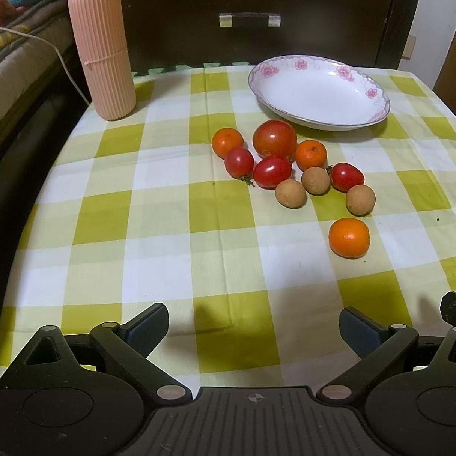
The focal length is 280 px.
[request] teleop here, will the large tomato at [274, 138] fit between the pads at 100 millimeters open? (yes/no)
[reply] yes
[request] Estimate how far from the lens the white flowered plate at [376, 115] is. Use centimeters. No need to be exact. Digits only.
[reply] 29
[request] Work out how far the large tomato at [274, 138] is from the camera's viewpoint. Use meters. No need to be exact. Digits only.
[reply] 0.25
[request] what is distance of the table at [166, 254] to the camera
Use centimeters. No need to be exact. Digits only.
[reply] 22
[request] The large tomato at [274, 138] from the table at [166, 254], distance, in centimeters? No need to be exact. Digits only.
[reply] 14
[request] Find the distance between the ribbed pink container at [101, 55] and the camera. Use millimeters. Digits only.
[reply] 220
